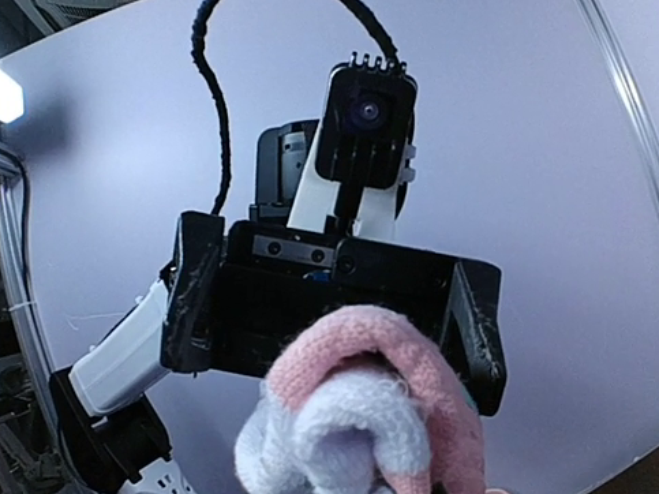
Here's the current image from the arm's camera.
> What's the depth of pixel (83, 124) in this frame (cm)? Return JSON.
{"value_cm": 59.9}
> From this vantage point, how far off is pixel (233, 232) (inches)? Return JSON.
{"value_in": 8.1}
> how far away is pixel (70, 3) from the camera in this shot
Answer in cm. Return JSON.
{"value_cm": 189.1}
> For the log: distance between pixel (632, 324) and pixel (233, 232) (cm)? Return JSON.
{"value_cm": 70.7}
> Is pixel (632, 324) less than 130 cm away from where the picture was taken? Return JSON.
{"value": true}
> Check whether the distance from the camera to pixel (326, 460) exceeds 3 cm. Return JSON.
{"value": true}
